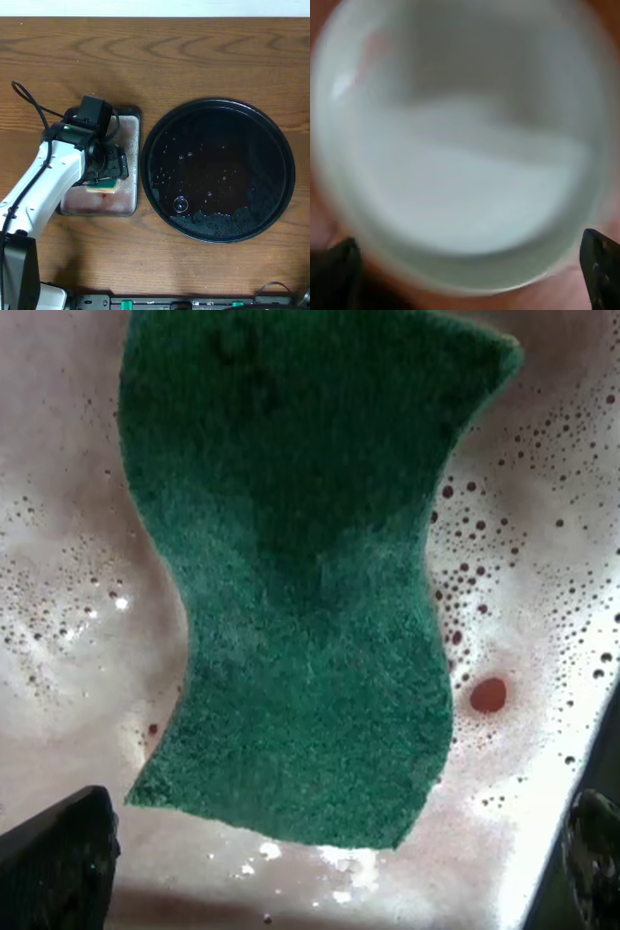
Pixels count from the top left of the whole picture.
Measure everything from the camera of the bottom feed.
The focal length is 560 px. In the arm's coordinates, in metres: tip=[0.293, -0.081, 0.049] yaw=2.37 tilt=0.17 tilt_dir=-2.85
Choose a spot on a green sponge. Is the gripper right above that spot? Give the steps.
Green sponge: at (302, 569)
Spot straight below the gripper: (329, 743)
Offset right in the picture ≈ -0.006 m
Offset up in the picture ≈ 0.038 m
Picture right, in the arm's axes = (cos(yaw), sin(yaw)) = (cos(2.37), sin(2.37)) = (-0.717, 0.697)
Picture up, in the arm's axes = (-sin(yaw), cos(yaw)) = (-0.697, -0.717)
Move = offset right × picture right + offset up × picture up = -0.006 × (-0.717, 0.697) + 0.038 × (-0.697, -0.717) = (-0.022, -0.031) m
New position = tip + move = (0.293, -0.081) + (-0.022, -0.031) = (0.271, -0.112) m
Length of the move = √((-0.022)² + (-0.031)²) = 0.038 m
Lined up (within 0.02 m)? 0.038 ≥ 0.02, so no
